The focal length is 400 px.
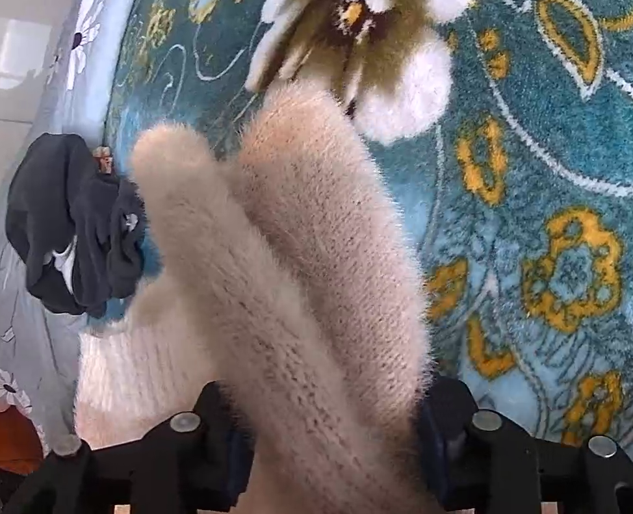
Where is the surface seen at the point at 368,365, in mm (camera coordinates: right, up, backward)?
(13, -27, -95)

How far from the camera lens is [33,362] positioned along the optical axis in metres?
0.773

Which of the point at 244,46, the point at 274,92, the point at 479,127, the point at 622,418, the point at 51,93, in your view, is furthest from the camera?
the point at 51,93

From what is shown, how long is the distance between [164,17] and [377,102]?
0.352 m

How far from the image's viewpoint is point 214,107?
0.267 meters

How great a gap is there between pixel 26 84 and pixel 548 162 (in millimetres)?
1733

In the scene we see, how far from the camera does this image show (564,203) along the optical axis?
0.108m

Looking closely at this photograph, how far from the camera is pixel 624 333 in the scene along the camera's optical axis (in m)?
0.095

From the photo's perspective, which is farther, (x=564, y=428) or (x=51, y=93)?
(x=51, y=93)

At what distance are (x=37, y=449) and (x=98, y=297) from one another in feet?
3.264

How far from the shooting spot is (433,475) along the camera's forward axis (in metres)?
0.075

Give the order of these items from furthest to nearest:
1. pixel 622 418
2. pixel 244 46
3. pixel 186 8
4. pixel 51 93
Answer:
pixel 51 93 → pixel 186 8 → pixel 244 46 → pixel 622 418

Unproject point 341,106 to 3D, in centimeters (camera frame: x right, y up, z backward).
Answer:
(1.1, 6.9, -17.3)

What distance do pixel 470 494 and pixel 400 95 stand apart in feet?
0.466

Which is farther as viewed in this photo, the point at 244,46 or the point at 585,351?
the point at 244,46

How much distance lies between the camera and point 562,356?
0.111 m

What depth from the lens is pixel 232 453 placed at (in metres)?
0.077

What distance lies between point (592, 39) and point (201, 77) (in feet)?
0.907

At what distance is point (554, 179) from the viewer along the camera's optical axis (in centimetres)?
10.9

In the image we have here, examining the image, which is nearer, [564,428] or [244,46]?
[564,428]

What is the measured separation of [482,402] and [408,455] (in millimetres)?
56

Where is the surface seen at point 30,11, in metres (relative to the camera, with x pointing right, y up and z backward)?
(-1.127, 0.933, -1.026)

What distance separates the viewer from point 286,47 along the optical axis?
0.205 meters
